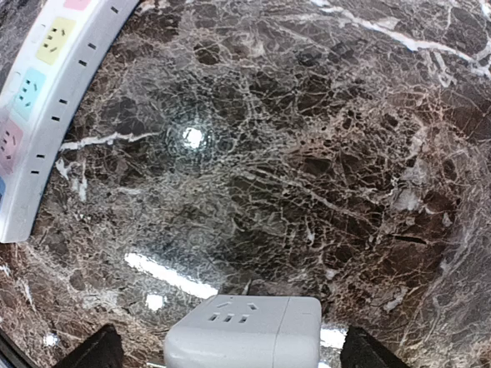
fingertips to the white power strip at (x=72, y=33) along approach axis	0.114 meters
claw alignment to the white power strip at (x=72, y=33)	left 0.105 meters; up 0.123 meters
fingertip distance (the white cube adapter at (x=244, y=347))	0.008 meters
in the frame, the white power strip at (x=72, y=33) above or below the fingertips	above
